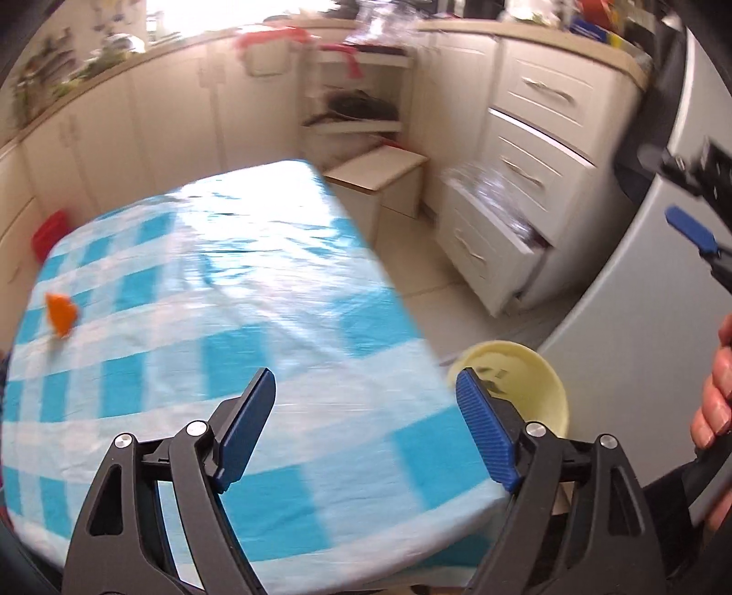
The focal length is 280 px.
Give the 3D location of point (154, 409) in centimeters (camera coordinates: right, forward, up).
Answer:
(-15.2, 15.1, -8.1)

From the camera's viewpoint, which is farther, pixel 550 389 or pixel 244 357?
pixel 550 389

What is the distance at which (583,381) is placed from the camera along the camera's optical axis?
0.365 meters

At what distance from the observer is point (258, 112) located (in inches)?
36.32

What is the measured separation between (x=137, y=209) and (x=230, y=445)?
43.9cm

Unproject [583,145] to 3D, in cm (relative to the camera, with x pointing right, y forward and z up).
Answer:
(43.2, 36.5, 30.1)

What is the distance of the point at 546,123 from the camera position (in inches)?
16.80

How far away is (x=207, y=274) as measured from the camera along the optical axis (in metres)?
0.242

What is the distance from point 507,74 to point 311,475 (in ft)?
2.678

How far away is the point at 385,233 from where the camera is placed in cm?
99.7

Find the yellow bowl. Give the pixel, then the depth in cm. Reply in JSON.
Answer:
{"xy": [540, 381], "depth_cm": 39.9}

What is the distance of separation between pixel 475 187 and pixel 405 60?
1.974 feet

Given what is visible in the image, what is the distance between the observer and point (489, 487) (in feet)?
0.426

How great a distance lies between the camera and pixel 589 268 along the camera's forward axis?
646 mm

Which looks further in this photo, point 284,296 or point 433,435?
point 284,296

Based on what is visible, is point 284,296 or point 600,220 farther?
point 600,220

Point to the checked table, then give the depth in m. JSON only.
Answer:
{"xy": [191, 293], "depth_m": 0.226}

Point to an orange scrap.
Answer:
[61, 314]

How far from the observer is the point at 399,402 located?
0.565ft

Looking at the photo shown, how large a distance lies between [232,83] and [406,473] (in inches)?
50.04
